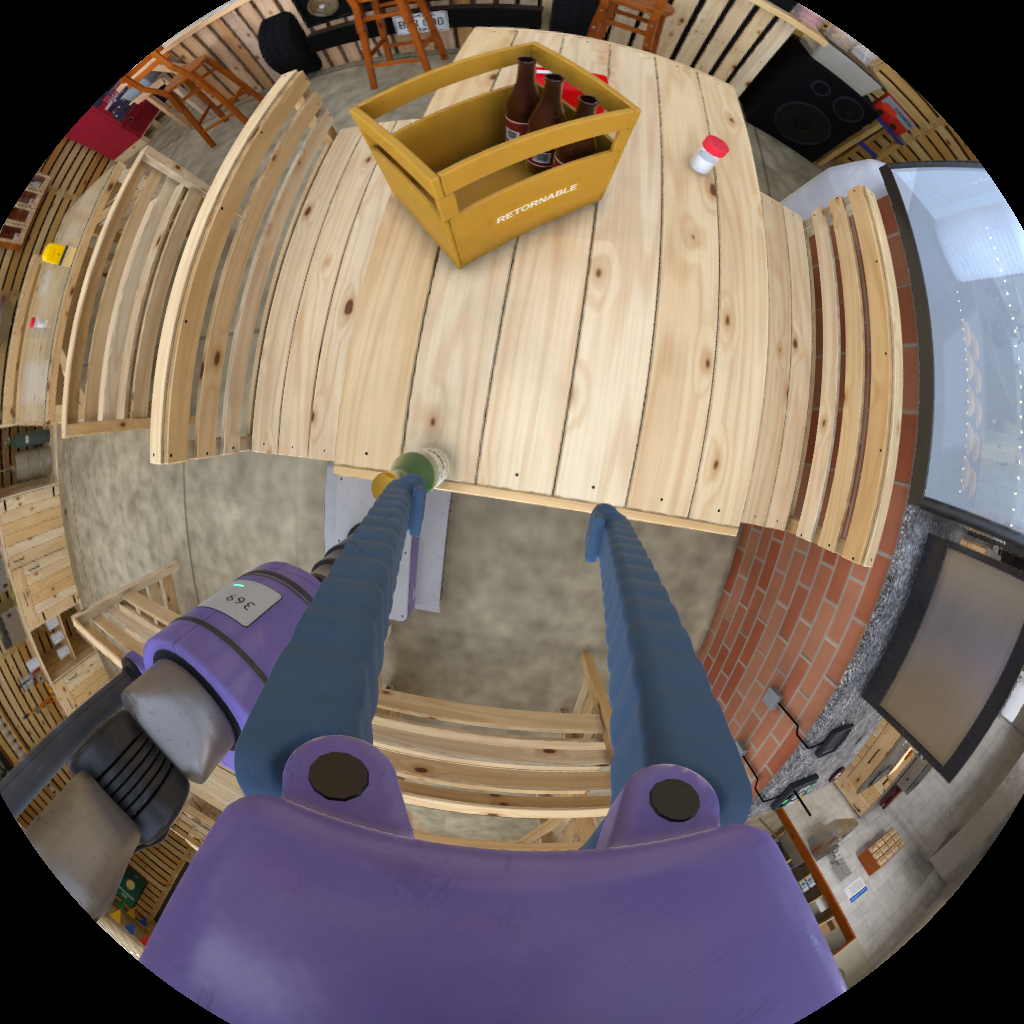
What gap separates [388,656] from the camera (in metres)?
1.54

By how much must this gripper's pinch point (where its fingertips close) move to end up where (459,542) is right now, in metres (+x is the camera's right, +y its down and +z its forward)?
(-0.208, 0.120, 1.111)

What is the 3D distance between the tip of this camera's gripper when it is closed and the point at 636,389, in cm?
36.3

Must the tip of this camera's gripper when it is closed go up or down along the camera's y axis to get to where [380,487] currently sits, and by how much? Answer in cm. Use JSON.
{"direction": "up", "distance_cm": 2.7}

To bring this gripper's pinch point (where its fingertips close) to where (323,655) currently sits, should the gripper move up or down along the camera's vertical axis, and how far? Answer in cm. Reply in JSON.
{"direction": "down", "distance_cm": 3.0}

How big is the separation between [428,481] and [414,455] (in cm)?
3.6

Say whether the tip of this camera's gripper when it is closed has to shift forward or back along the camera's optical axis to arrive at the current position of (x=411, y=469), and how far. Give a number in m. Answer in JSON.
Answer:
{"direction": "forward", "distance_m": 0.082}

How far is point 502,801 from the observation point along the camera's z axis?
758 millimetres

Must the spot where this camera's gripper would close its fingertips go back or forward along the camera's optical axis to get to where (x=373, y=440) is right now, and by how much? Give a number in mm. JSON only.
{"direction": "forward", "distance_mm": 235}

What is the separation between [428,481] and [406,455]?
42 millimetres

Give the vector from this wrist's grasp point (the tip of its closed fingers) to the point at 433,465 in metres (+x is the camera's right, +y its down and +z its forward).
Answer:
(-0.094, -0.062, 0.128)

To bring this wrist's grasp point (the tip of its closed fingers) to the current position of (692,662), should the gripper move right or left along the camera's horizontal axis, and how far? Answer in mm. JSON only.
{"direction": "right", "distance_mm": 58}

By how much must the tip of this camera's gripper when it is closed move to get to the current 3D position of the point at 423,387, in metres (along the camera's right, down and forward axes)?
(-0.135, -0.200, 0.217)

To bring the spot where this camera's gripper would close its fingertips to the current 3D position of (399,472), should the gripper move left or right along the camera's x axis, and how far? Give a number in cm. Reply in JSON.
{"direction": "left", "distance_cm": 11.5}

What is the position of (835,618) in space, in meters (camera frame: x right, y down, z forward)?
(1.067, 0.351, 0.776)

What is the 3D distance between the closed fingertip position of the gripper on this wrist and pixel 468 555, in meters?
1.15

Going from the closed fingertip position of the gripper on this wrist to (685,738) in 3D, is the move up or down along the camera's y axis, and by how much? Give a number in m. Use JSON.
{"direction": "down", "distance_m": 0.045}

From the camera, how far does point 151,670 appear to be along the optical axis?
0.26 meters

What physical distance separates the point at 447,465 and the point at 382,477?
0.20 m

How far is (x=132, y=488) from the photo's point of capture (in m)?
1.33
